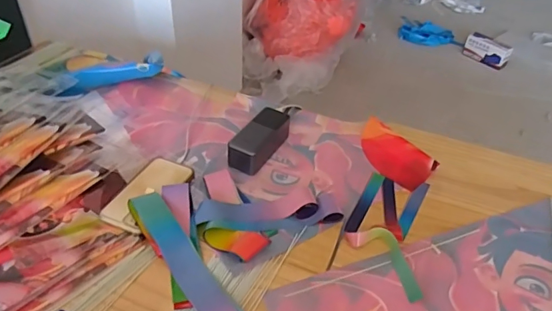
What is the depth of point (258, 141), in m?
0.77
